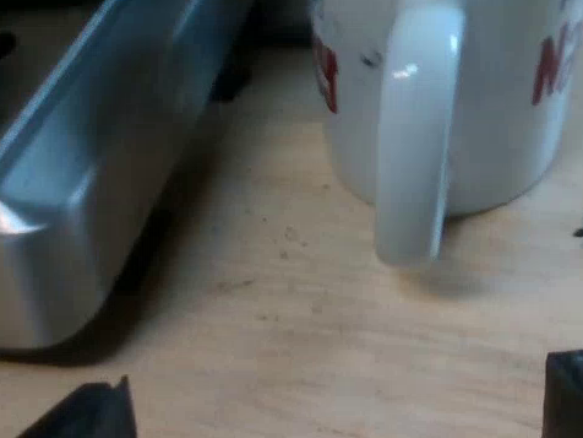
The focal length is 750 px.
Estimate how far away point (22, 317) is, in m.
0.204
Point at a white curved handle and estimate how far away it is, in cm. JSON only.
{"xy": [425, 42], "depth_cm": 16.8}
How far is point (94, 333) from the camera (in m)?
0.227
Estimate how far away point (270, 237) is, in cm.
24.4
